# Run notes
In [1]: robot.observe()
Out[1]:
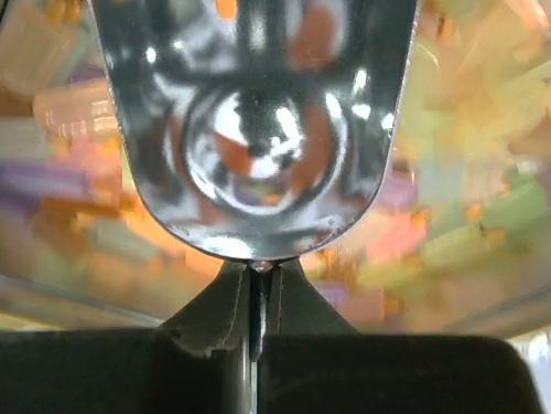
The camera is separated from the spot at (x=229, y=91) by 4.1 inches.
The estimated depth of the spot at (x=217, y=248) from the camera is 4.3 inches.
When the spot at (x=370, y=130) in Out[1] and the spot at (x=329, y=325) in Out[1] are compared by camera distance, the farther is the spot at (x=370, y=130) in Out[1].
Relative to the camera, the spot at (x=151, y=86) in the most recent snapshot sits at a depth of 4.0 inches.
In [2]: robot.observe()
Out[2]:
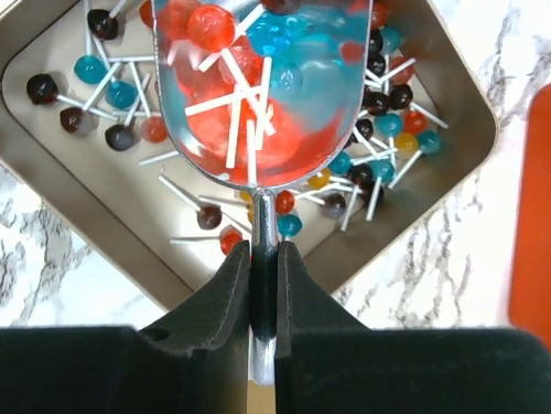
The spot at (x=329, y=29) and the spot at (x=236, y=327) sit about 3.2 inches from each other.
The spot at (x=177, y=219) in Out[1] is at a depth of 4.3 inches.
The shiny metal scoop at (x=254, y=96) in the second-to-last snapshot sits 4.1 inches from the camera.
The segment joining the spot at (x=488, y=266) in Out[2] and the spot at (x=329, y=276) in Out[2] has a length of 5.6 inches.
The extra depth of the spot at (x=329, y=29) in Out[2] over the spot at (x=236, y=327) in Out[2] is 1.3 inches.
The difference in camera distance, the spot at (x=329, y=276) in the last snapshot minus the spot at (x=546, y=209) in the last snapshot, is -1.7 inches.
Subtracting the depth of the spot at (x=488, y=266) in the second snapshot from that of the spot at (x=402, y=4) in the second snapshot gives -3.8 inches.
